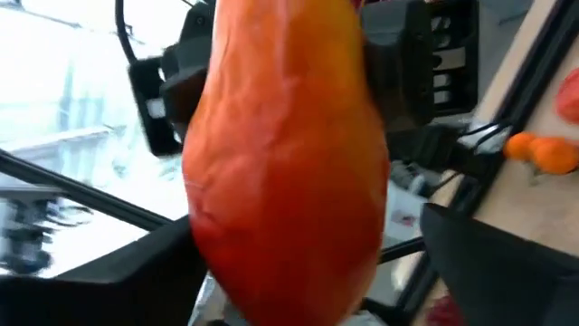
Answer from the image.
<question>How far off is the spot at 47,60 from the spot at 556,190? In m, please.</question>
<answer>Approximately 2.808m.</answer>
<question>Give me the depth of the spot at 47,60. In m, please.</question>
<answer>Approximately 2.075m.</answer>
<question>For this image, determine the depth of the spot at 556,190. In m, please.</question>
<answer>Approximately 0.393m.</answer>
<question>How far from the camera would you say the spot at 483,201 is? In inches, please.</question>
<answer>Approximately 21.1in.</answer>
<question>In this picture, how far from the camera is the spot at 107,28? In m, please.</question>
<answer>Approximately 2.434m.</answer>
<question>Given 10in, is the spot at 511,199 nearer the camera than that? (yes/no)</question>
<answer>No.</answer>
